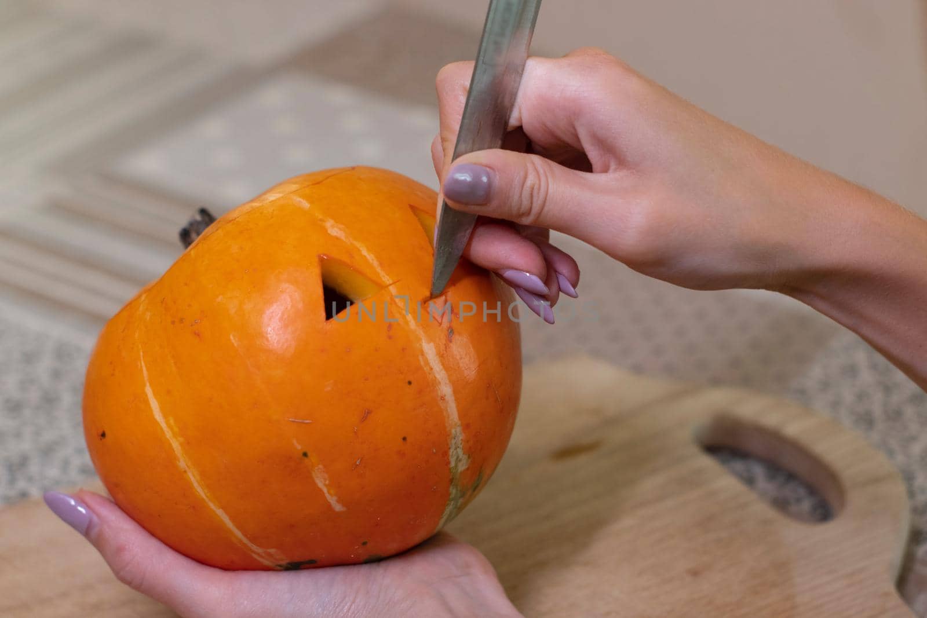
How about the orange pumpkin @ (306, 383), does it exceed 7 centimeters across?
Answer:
yes
